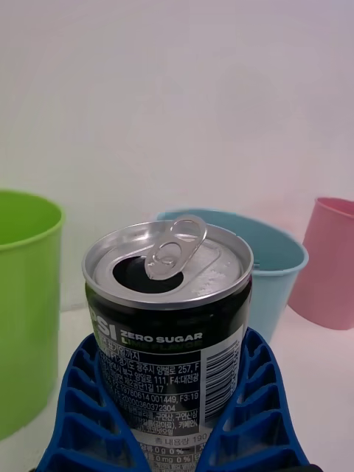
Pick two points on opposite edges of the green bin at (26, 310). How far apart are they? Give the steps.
Physical span ≈ 25.8 cm
Edge pixels: (31, 195), (31, 420)
Span in pixels = 420 - 195 = 225 px
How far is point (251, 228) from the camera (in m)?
0.379
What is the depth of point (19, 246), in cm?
23.3
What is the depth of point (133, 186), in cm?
46.2
